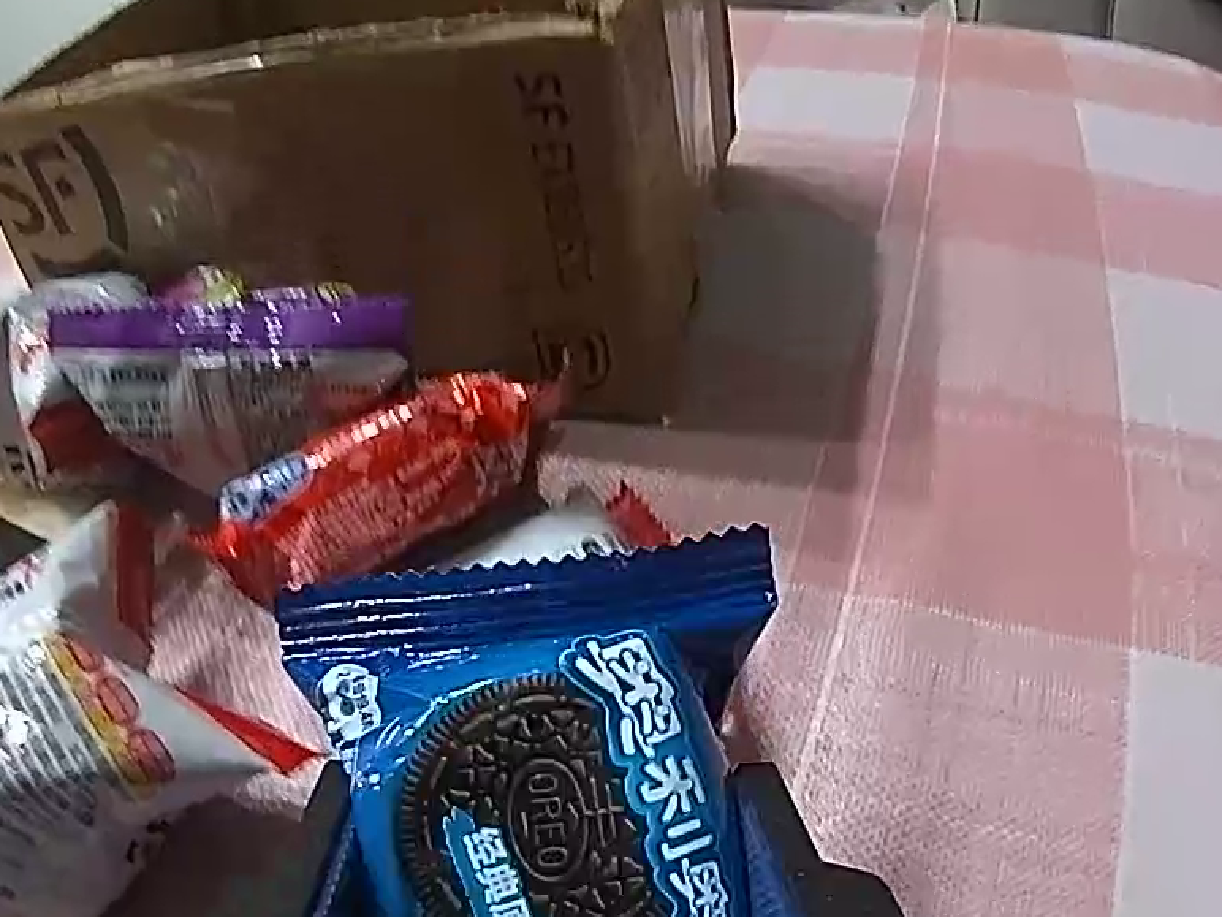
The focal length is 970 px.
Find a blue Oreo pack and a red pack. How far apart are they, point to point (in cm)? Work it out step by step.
Blue Oreo pack: at (543, 832), depth ≈ 10.2 cm
Red pack: at (410, 468), depth ≈ 21.2 cm
Difference in the image plane ≈ 5.7 cm
Depth difference = 21.2 − 10.2 = 11.0 cm
Total distance = √(difference in the image plane² + depth difference²) = √(5.7² + 11.0²) = 12.4 cm
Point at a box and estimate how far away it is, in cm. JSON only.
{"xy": [472, 111], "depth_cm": 22.2}
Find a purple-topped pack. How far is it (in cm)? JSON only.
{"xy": [217, 382], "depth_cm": 22.1}
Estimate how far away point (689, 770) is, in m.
0.11
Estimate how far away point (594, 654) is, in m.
0.11
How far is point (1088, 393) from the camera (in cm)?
26.8
